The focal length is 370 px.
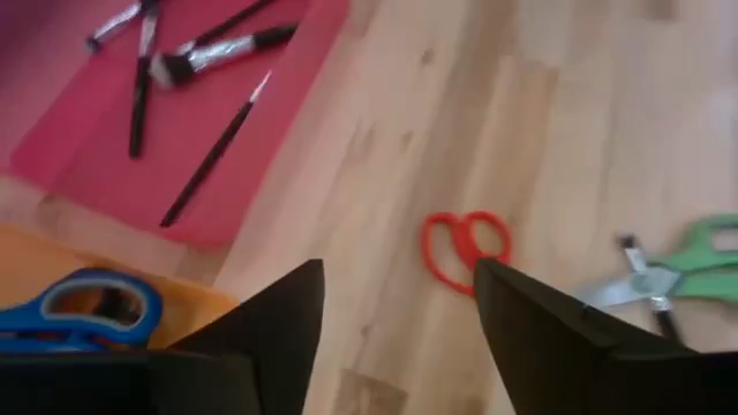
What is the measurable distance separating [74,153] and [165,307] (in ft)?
0.432

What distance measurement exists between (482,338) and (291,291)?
17.2cm

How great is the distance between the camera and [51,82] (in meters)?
0.270

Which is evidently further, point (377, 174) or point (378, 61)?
point (378, 61)

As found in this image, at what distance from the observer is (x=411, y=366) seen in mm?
214

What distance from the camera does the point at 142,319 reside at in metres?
0.189

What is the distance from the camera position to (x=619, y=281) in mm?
236

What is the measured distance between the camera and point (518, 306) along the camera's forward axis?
0.271ft

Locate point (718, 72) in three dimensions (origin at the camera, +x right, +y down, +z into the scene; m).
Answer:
(0.284, -0.114, 0.303)

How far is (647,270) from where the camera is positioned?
23.4 cm

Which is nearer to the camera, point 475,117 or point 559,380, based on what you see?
point 559,380

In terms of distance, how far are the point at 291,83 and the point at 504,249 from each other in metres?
0.180

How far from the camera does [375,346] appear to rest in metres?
0.217

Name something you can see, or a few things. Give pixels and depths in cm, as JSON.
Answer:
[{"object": "red scissors", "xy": [466, 246], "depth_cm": 23.7}]

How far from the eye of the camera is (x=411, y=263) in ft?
0.774

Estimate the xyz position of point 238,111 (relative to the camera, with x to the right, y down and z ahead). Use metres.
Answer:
(-0.098, -0.074, 0.273)

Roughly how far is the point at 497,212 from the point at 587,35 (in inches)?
7.51
